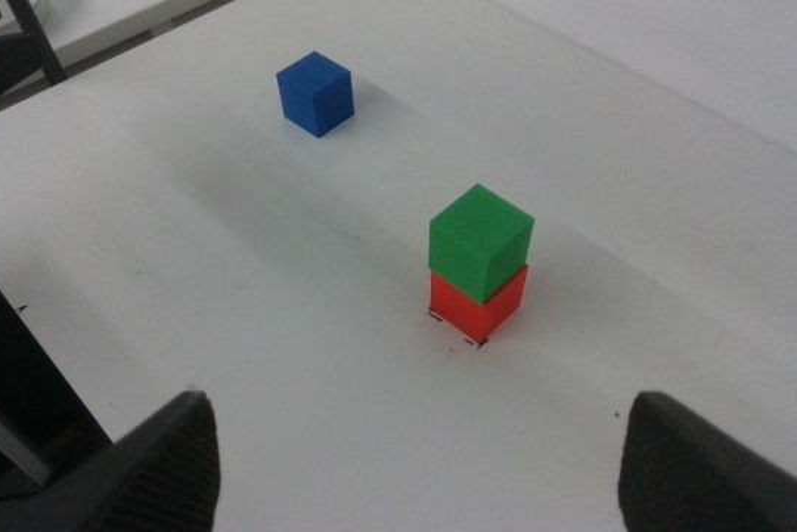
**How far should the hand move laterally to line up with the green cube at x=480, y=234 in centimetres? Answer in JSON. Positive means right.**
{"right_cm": 6}

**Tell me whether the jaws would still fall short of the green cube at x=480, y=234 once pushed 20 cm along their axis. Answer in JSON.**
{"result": true}

